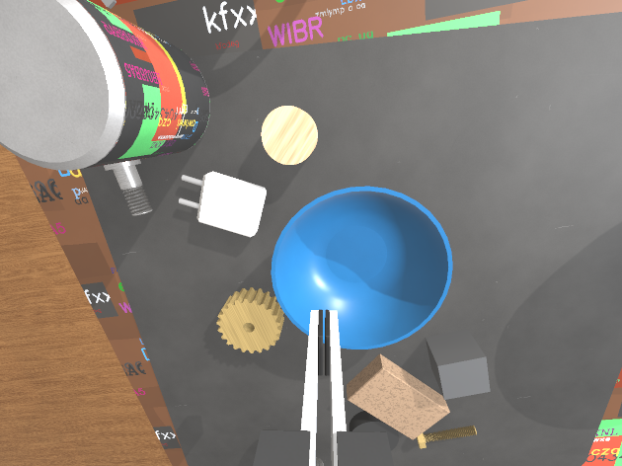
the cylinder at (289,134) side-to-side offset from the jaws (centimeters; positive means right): -2.4
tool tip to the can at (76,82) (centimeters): 15.1
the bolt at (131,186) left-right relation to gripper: left
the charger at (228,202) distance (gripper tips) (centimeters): 13.5
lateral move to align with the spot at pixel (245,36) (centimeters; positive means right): -5.5
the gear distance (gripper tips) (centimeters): 13.0
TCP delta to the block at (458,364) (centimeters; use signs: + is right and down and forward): +11.4, +8.8, +8.3
